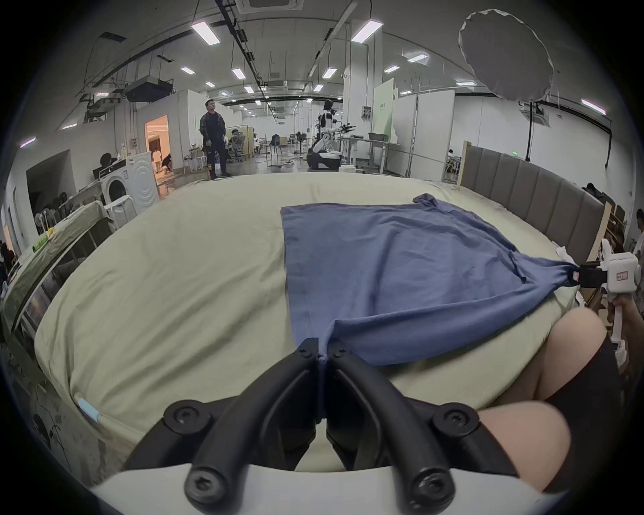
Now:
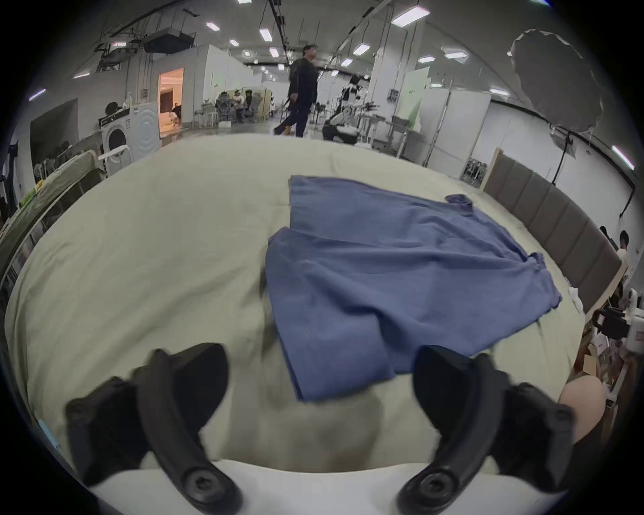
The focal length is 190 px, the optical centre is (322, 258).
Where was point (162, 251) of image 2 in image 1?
[203, 265]
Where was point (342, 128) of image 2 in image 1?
[325, 154]
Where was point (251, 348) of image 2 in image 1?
[268, 300]
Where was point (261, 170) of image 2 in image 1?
[259, 207]
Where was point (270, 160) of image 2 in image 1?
[264, 197]
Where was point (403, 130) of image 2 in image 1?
[381, 144]
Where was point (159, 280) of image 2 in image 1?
[206, 279]
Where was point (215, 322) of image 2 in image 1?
[246, 292]
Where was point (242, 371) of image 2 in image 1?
[264, 311]
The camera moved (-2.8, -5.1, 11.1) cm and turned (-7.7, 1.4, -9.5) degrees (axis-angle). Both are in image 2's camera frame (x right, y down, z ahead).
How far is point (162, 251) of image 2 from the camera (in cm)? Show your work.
Match in image 1: (203, 265)
Lens distortion: too large to triangulate
Depth by eye ≈ 15.7 cm
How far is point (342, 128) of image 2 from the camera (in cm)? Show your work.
Match in image 1: (325, 154)
Lens distortion: too large to triangulate
Depth by eye ≈ 322.3 cm
